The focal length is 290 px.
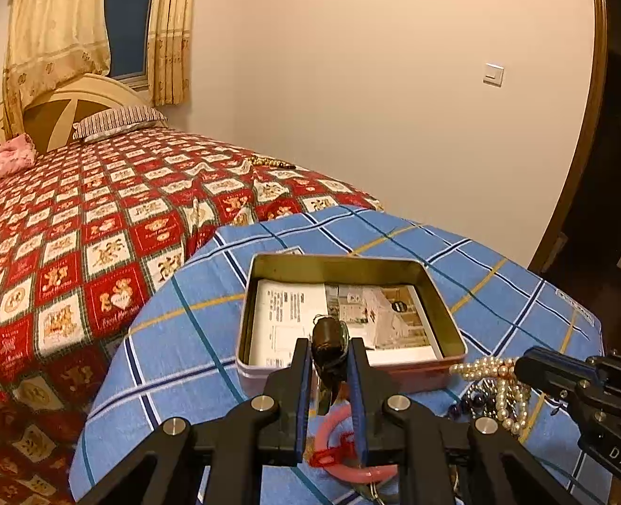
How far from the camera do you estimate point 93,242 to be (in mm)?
386

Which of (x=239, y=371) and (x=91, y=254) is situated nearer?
(x=239, y=371)

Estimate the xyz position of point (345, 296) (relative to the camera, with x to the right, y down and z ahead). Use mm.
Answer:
(41, 52, 337)

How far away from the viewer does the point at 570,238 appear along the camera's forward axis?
133.3cm

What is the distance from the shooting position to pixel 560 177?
2.787 ft

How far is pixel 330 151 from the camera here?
1685 millimetres

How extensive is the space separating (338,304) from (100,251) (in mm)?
372

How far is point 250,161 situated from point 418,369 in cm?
72.2

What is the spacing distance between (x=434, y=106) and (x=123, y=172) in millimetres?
1298

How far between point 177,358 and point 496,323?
0.37 m

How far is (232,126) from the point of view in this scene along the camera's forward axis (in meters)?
2.29

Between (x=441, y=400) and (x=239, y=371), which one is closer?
(x=239, y=371)

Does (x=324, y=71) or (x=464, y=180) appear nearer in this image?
(x=464, y=180)

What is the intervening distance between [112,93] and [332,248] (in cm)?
205.4

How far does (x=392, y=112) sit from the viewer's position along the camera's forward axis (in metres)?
1.32

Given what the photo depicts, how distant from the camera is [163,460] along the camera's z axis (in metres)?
0.05

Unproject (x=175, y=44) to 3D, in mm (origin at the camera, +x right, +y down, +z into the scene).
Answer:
(-997, -1529, 1542)

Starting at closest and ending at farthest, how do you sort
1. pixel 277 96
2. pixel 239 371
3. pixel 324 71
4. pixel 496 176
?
pixel 239 371, pixel 496 176, pixel 324 71, pixel 277 96

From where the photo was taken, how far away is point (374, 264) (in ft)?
1.09

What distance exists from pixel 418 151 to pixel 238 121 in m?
1.57

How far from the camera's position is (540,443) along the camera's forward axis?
6.41 inches

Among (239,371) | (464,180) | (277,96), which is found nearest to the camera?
(239,371)

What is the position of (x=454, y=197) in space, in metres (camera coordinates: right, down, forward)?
(0.689, -0.275, 1.256)
